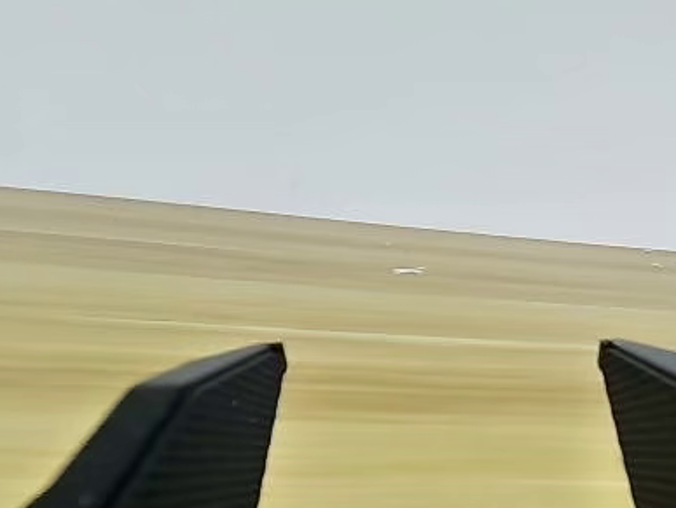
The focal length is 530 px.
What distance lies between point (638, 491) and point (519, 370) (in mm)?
286

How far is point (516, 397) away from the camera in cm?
31.4

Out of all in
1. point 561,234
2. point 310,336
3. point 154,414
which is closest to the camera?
point 154,414

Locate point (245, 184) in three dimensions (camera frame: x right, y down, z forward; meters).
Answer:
(-0.106, -0.079, 0.655)

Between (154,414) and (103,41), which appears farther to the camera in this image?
(103,41)

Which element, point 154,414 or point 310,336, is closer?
point 154,414

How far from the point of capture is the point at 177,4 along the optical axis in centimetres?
59.5

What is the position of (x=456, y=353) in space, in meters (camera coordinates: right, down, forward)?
(0.085, 0.071, 0.366)

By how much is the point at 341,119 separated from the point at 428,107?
99 mm

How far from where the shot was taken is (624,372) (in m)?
0.081

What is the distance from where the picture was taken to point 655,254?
0.703m

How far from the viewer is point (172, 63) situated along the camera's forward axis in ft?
1.996

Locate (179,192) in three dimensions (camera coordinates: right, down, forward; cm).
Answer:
(-17.7, -6.6, 64.2)

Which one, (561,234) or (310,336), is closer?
(310,336)

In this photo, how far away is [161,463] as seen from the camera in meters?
0.061

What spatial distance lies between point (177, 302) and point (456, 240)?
372mm

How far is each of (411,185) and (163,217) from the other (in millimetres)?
294

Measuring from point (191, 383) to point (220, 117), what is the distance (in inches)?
23.00

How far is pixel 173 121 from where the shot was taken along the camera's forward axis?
62.4cm

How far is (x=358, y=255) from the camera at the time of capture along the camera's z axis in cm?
58.3

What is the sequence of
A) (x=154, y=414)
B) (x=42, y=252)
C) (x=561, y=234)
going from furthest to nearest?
(x=561, y=234), (x=42, y=252), (x=154, y=414)

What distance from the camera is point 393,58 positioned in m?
0.604

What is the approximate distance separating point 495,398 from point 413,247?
32.9cm
